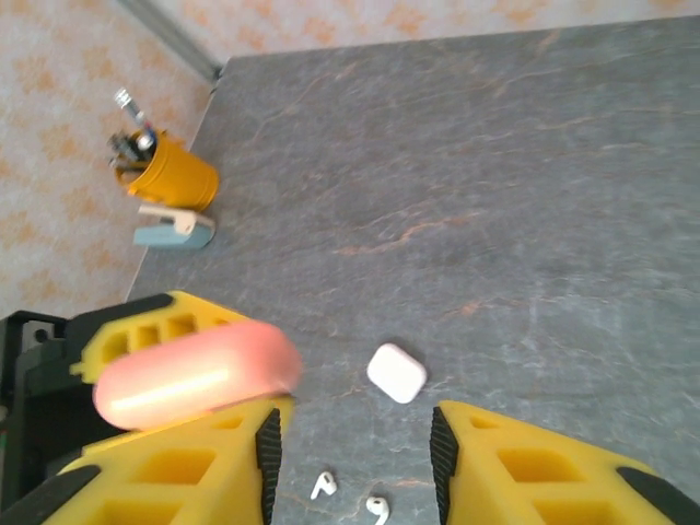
Prompt: 30 cm — is the point at column 293, row 178 closer than that to the camera? Yes or no?
Response: No.

Prompt: At what distance from the camera does the small white rounded case at column 396, row 372 appear? No need to be exact.
Response: Maybe 43 cm.

Prompt: Can you see whether the point at column 178, row 19 or the point at column 466, row 412 is farther from the camera?
Response: The point at column 178, row 19 is farther.

